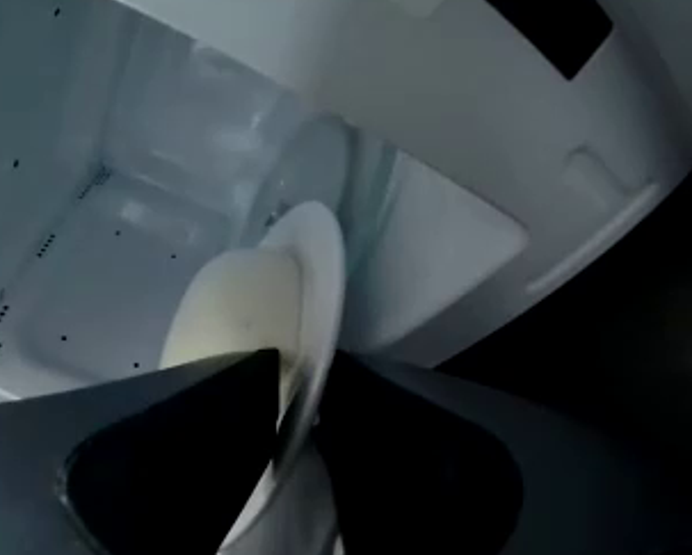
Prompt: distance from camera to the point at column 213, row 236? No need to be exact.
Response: 0.37m

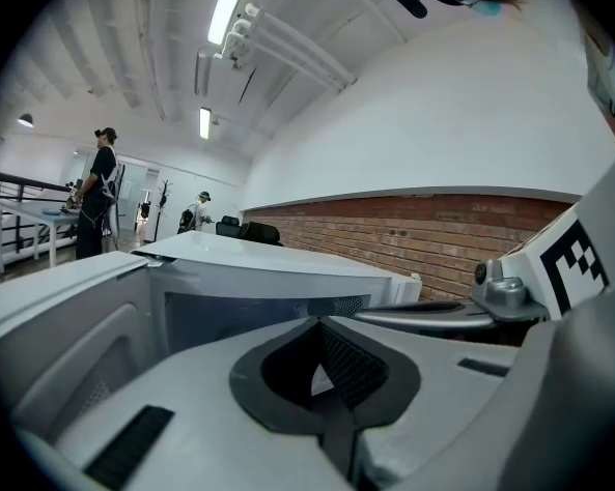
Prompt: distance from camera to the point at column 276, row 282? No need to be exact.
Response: 0.16m

